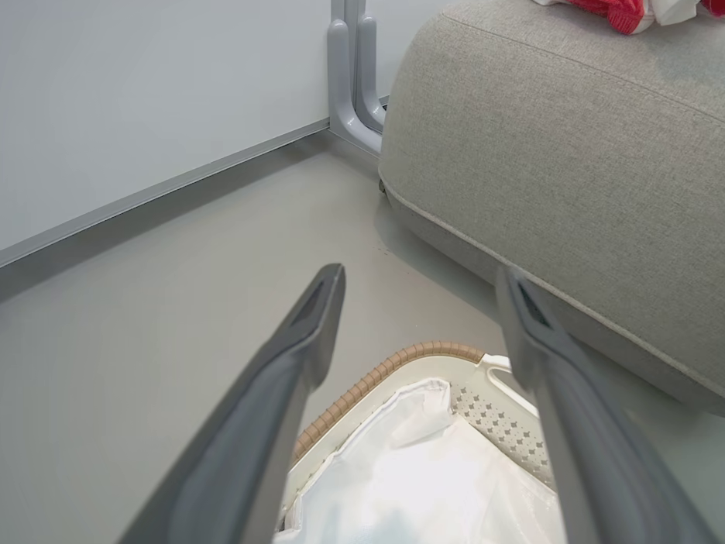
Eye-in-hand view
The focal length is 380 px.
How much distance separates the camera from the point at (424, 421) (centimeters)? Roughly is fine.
31

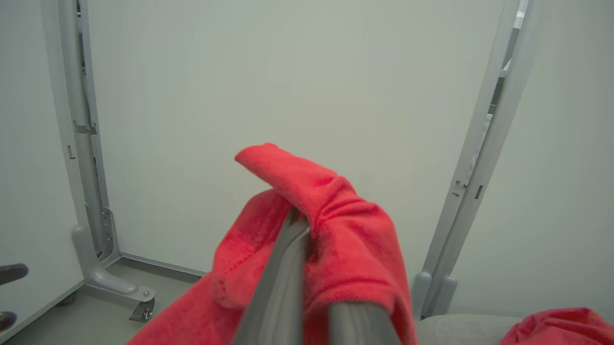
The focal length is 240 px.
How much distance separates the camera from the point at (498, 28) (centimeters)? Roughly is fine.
42

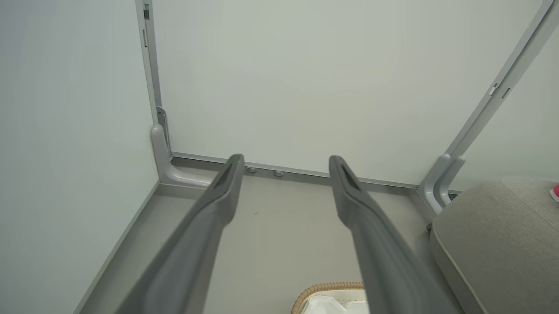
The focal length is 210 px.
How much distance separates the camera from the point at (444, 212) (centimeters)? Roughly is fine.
55

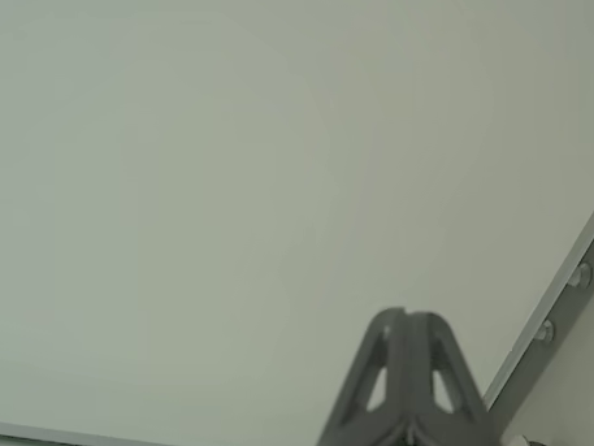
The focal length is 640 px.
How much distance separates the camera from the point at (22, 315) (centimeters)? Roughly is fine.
74

